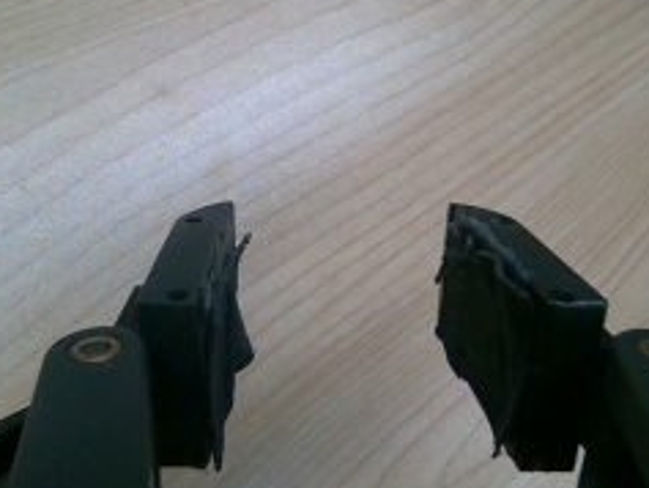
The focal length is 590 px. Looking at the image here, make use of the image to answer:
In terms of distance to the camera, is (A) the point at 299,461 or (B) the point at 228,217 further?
(A) the point at 299,461

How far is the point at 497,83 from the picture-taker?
0.182 meters

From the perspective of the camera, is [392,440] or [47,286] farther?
[392,440]

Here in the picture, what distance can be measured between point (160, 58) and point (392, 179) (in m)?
0.066

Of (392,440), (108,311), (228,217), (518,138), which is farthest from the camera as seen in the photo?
(518,138)

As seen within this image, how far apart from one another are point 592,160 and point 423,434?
0.343 ft

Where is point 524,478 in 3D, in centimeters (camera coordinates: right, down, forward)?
(5.1, 6.0, 15.6)

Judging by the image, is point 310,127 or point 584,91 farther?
point 584,91

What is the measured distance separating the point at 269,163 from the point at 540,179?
0.085 metres

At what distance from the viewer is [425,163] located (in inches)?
6.47

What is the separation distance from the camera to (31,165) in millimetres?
121

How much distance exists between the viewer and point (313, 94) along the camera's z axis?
0.507 feet

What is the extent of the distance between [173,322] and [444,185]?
0.109m

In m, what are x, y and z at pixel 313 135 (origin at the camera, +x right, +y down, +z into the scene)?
(-0.003, -0.028, 0.152)

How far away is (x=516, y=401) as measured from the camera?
0.080 m

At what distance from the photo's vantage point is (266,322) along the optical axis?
13.5 cm

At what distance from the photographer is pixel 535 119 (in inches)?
7.30

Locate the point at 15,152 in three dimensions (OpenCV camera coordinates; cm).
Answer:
(-6.6, -1.9, 12.1)

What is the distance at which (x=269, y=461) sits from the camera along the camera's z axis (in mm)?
129

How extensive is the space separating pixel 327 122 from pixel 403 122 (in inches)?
0.92

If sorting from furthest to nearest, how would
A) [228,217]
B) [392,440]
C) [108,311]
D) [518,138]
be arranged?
[518,138], [392,440], [108,311], [228,217]

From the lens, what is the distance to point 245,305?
13.4 cm

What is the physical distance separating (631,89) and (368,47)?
0.329 feet
